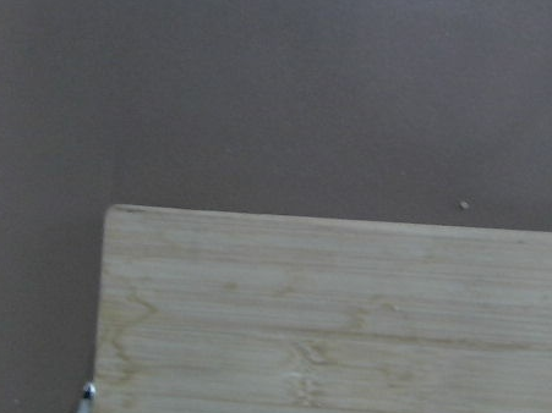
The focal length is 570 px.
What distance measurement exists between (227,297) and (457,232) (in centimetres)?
8.2

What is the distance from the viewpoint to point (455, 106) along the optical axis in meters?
0.210

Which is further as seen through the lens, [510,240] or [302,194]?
[302,194]

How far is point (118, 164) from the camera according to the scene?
221mm

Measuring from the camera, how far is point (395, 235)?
19.3cm

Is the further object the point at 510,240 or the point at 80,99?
the point at 80,99

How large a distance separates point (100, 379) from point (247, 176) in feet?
0.288

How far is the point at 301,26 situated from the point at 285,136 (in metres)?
0.043

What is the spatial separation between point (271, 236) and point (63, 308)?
86 millimetres

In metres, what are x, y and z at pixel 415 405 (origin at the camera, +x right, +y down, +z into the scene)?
(0.047, 0.067, 0.189)

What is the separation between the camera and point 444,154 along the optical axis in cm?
21.0

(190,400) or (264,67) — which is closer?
(190,400)

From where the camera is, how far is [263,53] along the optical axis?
0.218 metres

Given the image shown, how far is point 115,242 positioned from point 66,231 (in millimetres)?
30

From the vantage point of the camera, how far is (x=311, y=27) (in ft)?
0.712

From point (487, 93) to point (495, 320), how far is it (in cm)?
8.5

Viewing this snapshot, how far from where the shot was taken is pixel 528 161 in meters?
0.207

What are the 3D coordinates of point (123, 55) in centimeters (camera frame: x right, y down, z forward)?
(-5.9, -5.8, 22.3)

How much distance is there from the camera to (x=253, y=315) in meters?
0.196

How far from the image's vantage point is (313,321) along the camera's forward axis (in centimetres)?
19.4

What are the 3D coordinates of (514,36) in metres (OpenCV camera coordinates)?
(0.091, -0.065, 0.210)
